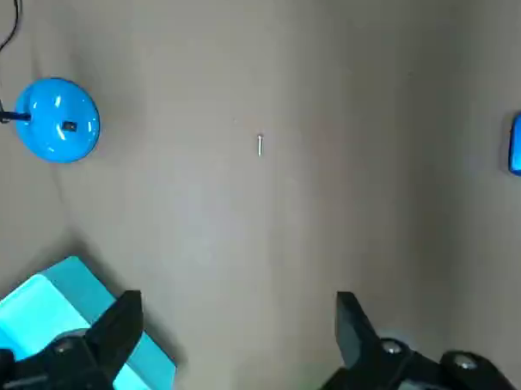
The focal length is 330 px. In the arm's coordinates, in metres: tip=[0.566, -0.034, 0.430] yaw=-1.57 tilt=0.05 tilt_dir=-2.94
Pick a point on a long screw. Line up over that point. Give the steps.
Long screw: pixel (260, 144)
Where the gripper would land: (255, 175)
Offset right in the picture ≈ 0.009 m
Offset up in the picture ≈ 0.052 m
Picture right, in the arm's axes = (cos(yaw), sin(yaw)) = (cos(-1.57), sin(-1.57)) = (0.001, -1.000)
Picture up, in the arm's axes = (-sin(yaw), cos(yaw)) = (1.000, 0.001)
Move = offset right * picture right + offset up * picture up = 0.009 * (0.001, -1.000) + 0.052 * (1.000, 0.001) = (0.052, -0.009) m
Target = tip + move = (0.566, -0.034) + (0.052, -0.009) = (0.618, -0.043) m
Distance to move = sqrt(0.052^2 + (-0.009)^2) = 0.053 m
Lined up before the move (within 0.02 m)? 0.053 >= 0.02, so no
